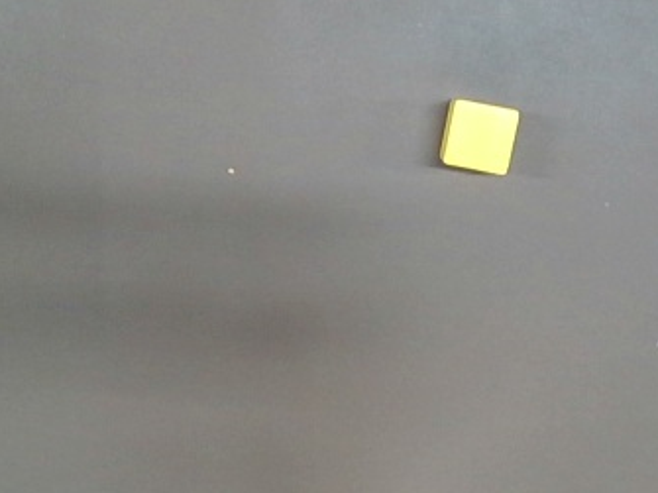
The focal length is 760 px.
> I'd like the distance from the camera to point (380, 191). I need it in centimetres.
About 62.6 centimetres from the camera.
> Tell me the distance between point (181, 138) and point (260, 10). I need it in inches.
Estimated: 4.8 inches.
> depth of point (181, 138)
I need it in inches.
Approximately 24.9 inches.
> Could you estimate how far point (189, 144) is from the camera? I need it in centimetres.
Somewhere near 63.4 centimetres.
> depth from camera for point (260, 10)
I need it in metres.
About 0.608 metres from the camera.
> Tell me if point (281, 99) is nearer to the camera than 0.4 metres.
no
